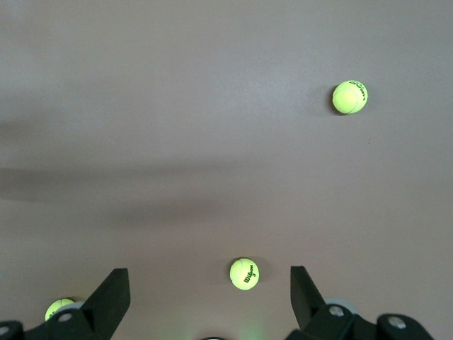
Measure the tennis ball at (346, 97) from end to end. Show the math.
Actual size ~ 6.6 cm
Opposite edges: (333, 97), (367, 97)
Apparent size = 367 - 333 = 34 px
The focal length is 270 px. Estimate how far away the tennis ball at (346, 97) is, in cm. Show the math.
Distance from the camera = focal length * actual size / apparent size = 270 * 6.6 / 34 = 52.4 cm
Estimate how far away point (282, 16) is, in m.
0.567
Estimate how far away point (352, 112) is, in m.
0.566
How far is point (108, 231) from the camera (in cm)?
66.4
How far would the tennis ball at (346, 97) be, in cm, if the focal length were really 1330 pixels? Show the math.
Distance from the camera = focal length * actual size / apparent size = 1330 * 6.6 / 34 = 258.2 cm
